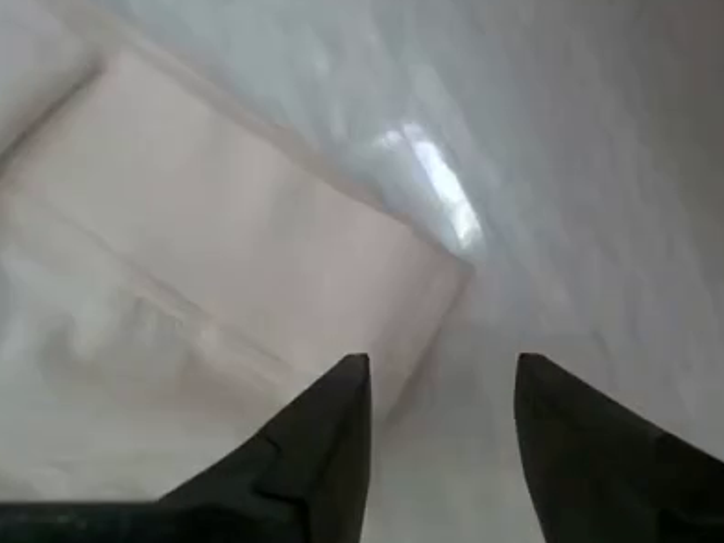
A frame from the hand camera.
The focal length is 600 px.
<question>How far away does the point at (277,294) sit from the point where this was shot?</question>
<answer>Around 138 mm</answer>
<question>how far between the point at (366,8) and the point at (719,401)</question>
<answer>Around 132 mm</answer>
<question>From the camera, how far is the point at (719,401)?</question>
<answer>Around 146 mm</answer>
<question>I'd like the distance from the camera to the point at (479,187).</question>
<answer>Around 148 mm</answer>
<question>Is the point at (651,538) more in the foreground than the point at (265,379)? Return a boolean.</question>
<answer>True</answer>
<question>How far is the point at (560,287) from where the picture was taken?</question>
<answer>Around 147 mm</answer>
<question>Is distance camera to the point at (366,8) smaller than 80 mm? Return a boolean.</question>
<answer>False</answer>
